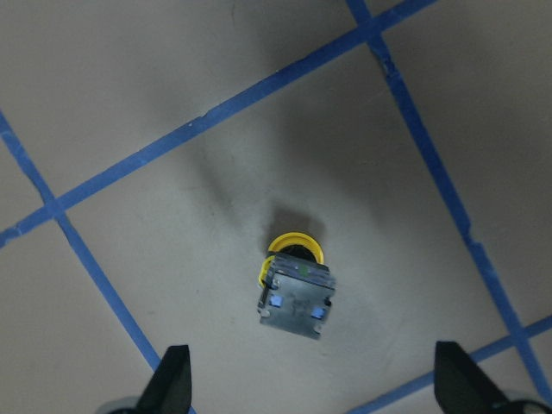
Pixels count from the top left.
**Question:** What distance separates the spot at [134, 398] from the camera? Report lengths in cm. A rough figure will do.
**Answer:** I'd estimate 30 cm.

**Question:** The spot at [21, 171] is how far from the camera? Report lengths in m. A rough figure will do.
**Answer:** 0.27 m or so.

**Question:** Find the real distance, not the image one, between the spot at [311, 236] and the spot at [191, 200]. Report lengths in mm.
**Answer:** Looks like 86 mm.

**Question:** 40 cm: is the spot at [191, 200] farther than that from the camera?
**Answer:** no

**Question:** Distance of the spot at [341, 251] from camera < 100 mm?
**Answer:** no

